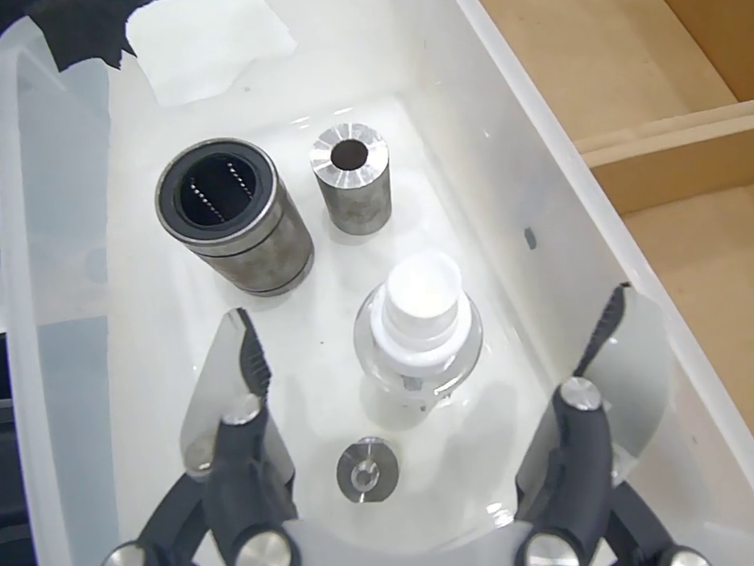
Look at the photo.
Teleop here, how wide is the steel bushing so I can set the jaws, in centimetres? 3.4 cm
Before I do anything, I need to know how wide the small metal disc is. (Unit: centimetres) 2.4 cm
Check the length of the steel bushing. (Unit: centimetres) 5.8 cm
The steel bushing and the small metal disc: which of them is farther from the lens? the steel bushing
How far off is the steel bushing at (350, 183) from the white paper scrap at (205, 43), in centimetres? 10.5 cm
